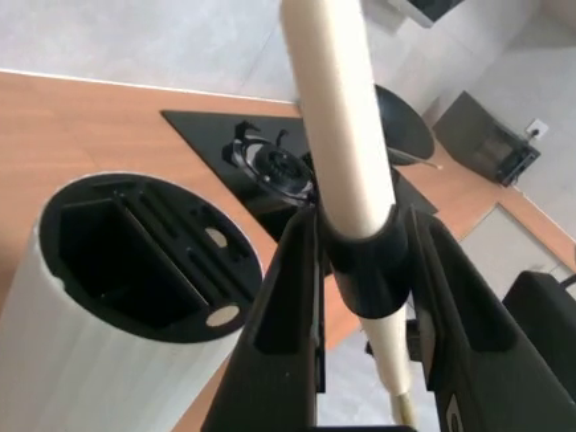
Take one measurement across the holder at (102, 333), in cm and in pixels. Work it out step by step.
Physical size ≈ 12.6 cm
Opposite edges: (8, 297), (212, 375)
Size in pixels = √((212 - 8)² + (375 - 297)²) = 218 px
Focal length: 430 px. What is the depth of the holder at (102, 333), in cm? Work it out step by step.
Distance = focal length × physical size / size in pixels = 430 × 12.6 / 218 = 24.9 cm
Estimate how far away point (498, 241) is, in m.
1.95
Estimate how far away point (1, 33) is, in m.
0.59
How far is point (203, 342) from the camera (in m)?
0.24
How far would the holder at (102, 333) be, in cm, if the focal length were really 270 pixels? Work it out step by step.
Distance = focal length × physical size / size in pixels = 270 × 12.6 / 218 = 15.6 cm
